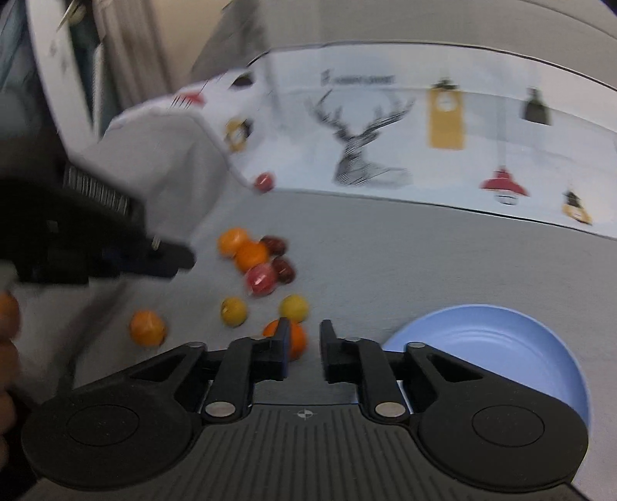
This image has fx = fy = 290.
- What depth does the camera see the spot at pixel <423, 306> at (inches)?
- 10.2in.
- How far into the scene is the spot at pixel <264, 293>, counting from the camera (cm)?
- 28.9cm.
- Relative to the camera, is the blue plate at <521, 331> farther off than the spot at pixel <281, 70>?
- No.
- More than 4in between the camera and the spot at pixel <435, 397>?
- No.
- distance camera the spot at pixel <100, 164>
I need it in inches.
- 10.7in.
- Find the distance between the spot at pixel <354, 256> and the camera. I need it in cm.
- 32.2cm.
